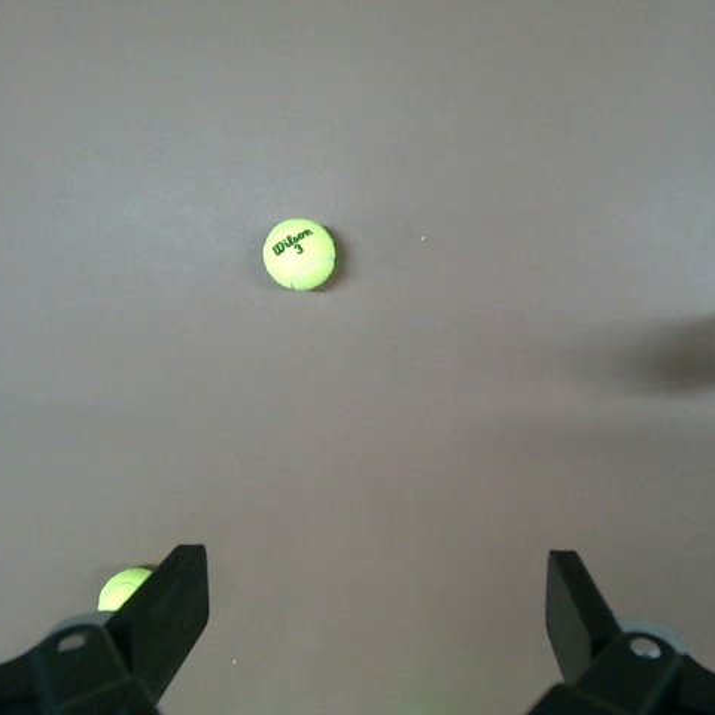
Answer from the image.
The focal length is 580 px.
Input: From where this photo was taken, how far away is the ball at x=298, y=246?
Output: about 54.0 centimetres
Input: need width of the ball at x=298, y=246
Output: about 6.8 centimetres
